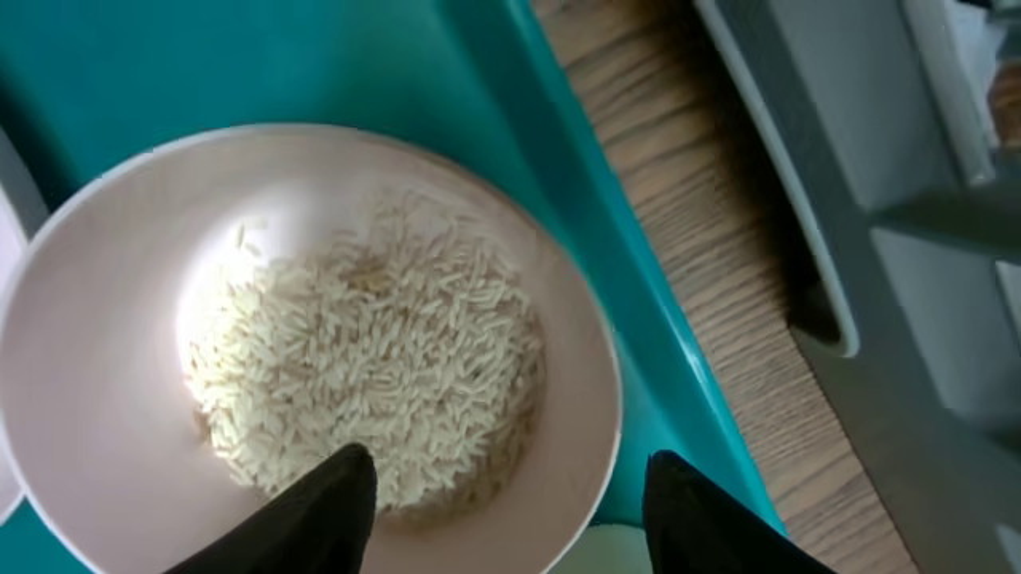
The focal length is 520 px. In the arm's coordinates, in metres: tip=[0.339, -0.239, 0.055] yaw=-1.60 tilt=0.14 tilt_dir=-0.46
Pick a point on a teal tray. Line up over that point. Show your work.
Teal tray: at (240, 64)
Going straight down, the gripper lands at: (499, 364)
Gap right in the image ≈ -0.060 m
Gap up in the image ≈ 0.073 m
Image right, in the arm's axes = (cos(yaw), sin(yaw)) = (cos(-1.60), sin(-1.60)) = (-0.029, -1.000)
Image up, in the arm's axes = (-sin(yaw), cos(yaw)) = (1.000, -0.029)
Move = gap right * image right + gap up * image up = -0.060 * (-0.029, -1.000) + 0.073 * (1.000, -0.029) = (0.075, 0.058) m
Target = tip + move = (0.339, -0.239) + (0.075, 0.058) = (0.414, -0.181) m
Distance to move = sqrt(0.075^2 + 0.058^2) = 0.095 m
Lined up to begin with (within 0.02 m)? 0.095 >= 0.02, so no
